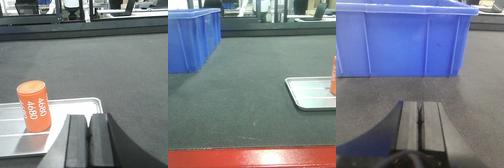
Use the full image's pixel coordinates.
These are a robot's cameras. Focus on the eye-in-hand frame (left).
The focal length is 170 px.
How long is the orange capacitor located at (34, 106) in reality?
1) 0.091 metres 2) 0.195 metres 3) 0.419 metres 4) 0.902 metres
1) 0.091 metres
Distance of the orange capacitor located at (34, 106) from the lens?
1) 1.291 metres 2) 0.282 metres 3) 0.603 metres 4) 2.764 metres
2) 0.282 metres
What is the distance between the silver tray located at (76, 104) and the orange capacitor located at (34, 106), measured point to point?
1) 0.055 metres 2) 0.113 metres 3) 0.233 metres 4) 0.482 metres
2) 0.113 metres
